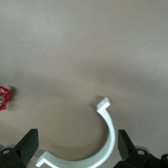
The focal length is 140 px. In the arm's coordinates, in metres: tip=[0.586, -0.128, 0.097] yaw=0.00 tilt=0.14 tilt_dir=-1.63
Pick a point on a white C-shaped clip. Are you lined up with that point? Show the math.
White C-shaped clip: at (109, 138)
Spot straight below the gripper: (81, 105)
Gap right in the picture ≈ 0.054 m
Gap up in the picture ≈ -0.066 m
Picture right, in the arm's axes = (cos(yaw), sin(yaw)) = (cos(0.00), sin(0.00)) = (1.000, 0.000)
Picture up, in the arm's axes = (-sin(yaw), cos(yaw)) = (0.000, 1.000)
Move = gap right × picture right + gap up × picture up = 0.054 × (1.000, 0.000) + (-0.066) × (0.000, 1.000) = (0.054, -0.066) m
New position = tip + move = (0.586, -0.128) + (0.054, -0.066) = (0.640, -0.194) m
Length of the move = √(0.054² + (-0.066)²) = 0.085 m
Lined up (within 0.02 m)? 0.085 ≥ 0.02, so no
